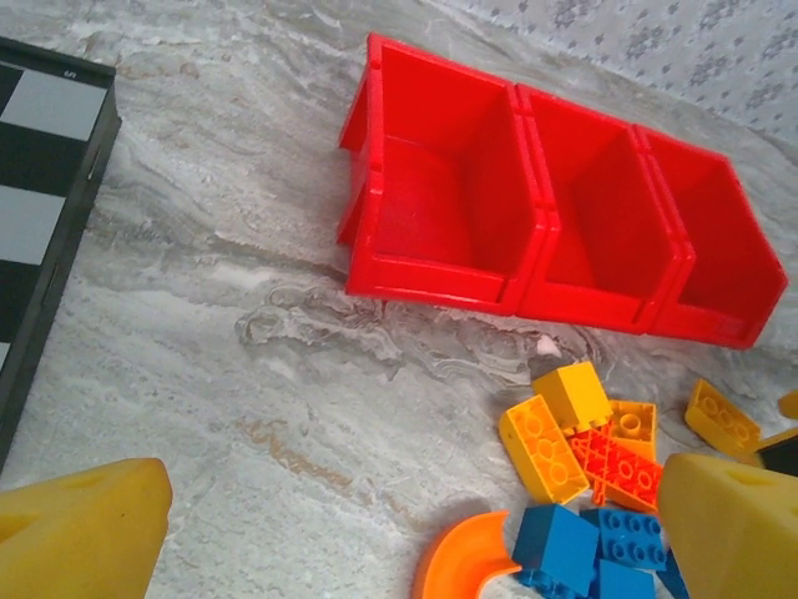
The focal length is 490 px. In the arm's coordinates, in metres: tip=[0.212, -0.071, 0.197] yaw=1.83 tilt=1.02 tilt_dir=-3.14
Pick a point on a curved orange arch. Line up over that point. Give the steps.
Curved orange arch: at (466, 555)
Going straight down, the gripper lands at: (268, 544)
Error right in the picture ≈ 0.105 m
Error up in the picture ≈ -0.003 m
Picture right, in the arm's axes = (cos(yaw), sin(yaw)) = (cos(1.83), sin(1.83)) = (-0.256, 0.967)
Picture up, in the arm's axes = (-sin(yaw), cos(yaw)) = (-0.967, -0.256)
Move = error right × picture right + error up × picture up = 0.105 × (-0.256, 0.967) + (-0.003) × (-0.967, -0.256) = (-0.024, 0.102) m
New position = tip + move = (0.212, -0.071) + (-0.024, 0.102) = (0.188, 0.031) m
Distance to move = √((-0.024)² + 0.102²) = 0.105 m
Lined up before the move (within 0.02 m)? 0.105 ≥ 0.02, so no
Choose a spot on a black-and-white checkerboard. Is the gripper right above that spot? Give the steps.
Black-and-white checkerboard: at (59, 121)
Going straight down, the gripper lands at: (268, 544)
Error right in the picture ≈ -0.146 m
Error up in the picture ≈ 0.197 m
Picture right, in the arm's axes = (cos(yaw), sin(yaw)) = (cos(1.83), sin(1.83)) = (-0.256, 0.967)
Picture up, in the arm's axes = (-sin(yaw), cos(yaw)) = (-0.967, -0.256)
Move = error right × picture right + error up × picture up = -0.146 × (-0.256, 0.967) + 0.197 × (-0.967, -0.256) = (-0.153, -0.192) m
New position = tip + move = (0.212, -0.071) + (-0.153, -0.192) = (0.059, -0.263) m
Distance to move = √((-0.153)² + (-0.192)²) = 0.246 m
Lined up (within 0.02 m)? 0.246 ≥ 0.02, so no
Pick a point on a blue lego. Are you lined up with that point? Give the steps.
Blue lego: at (630, 542)
Going straight down, the gripper lands at: (268, 544)
Error right in the picture ≈ 0.214 m
Error up in the picture ≈ 0.005 m
Picture right, in the arm's axes = (cos(yaw), sin(yaw)) = (cos(1.83), sin(1.83)) = (-0.256, 0.967)
Picture up, in the arm's axes = (-sin(yaw), cos(yaw)) = (-0.967, -0.256)
Move = error right × picture right + error up × picture up = 0.214 × (-0.256, 0.967) + 0.005 × (-0.967, -0.256) = (-0.060, 0.206) m
New position = tip + move = (0.212, -0.071) + (-0.060, 0.206) = (0.152, 0.135) m
Distance to move = √((-0.060)² + 0.206²) = 0.215 m
Lined up (within 0.02 m)? 0.215 ≥ 0.02, so no
